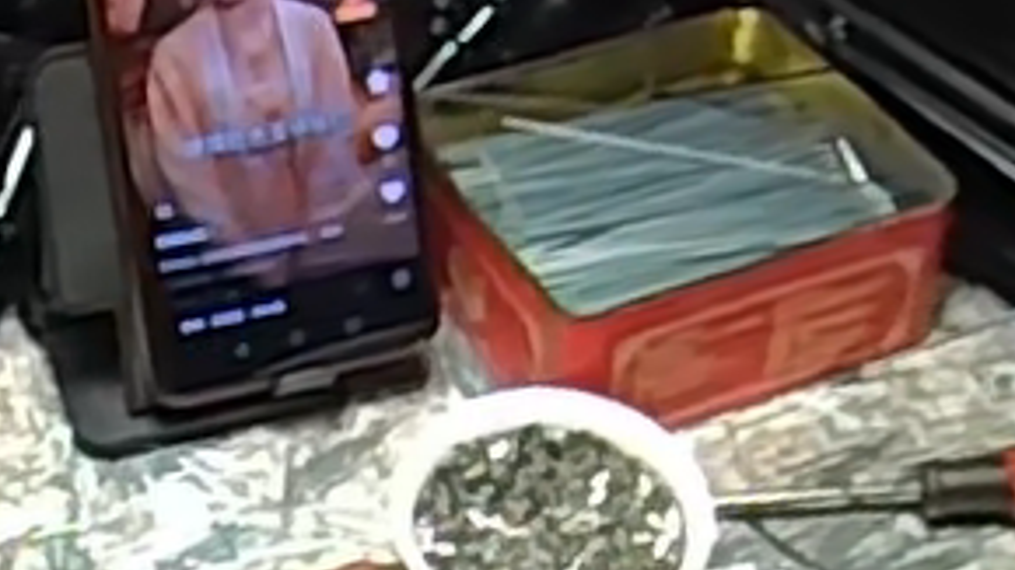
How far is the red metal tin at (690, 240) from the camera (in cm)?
56.6
